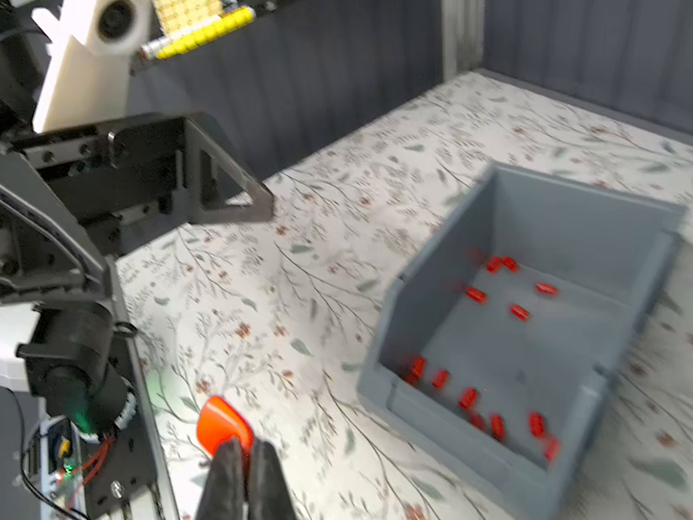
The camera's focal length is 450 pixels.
the spot at pixel 375,135 vs the red screw protection sleeve at 224,427, which is further away
=> My answer is the spot at pixel 375,135.
Camera distance of the spot at pixel 82,159?
=> It's roughly 199 mm from the lens.
Quick one: depth of the spot at pixel 422,166?
=> 699 mm, roughly.
Need to know if the spot at pixel 36,513 is further from the camera than the spot at pixel 430,199. Write 1 for yes and 0 for no.
=> 0
Looking at this photo, what's the depth of the spot at pixel 106,423?
=> 435 mm or so.
